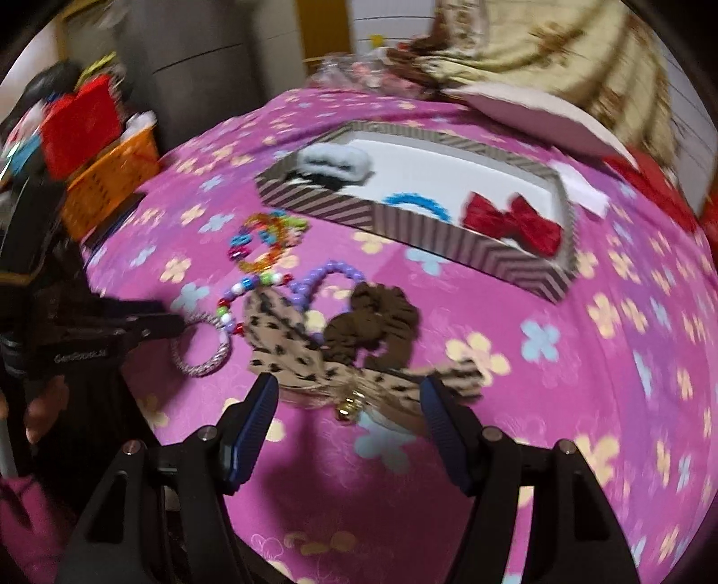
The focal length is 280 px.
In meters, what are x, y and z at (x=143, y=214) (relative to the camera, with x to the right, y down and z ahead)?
(-0.341, -0.155, 0.350)

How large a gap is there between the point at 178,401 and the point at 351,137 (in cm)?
43.1

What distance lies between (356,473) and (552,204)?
0.366m

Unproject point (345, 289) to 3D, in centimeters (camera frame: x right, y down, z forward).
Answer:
(-0.1, -1.4, 21.2)

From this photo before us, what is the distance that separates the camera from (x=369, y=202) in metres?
0.216

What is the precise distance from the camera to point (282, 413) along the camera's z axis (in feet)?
0.517

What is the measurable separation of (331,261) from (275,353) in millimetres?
101

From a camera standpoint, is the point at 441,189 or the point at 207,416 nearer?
the point at 207,416

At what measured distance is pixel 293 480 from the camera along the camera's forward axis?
0.435ft

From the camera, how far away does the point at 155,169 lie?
45.1 centimetres

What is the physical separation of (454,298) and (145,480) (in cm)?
20.9

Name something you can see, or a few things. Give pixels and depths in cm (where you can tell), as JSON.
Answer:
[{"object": "brown scrunchie", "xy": [373, 315], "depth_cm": 16.9}, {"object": "orange basket", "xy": [112, 180]}, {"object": "leopard-print bow", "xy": [287, 355], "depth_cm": 14.7}]

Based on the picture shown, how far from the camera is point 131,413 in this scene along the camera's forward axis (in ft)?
0.511

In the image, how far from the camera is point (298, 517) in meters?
0.119

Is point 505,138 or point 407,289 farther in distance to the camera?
point 505,138

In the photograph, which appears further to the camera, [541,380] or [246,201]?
[246,201]

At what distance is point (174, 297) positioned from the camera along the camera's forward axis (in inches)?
8.90

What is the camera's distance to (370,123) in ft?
1.192
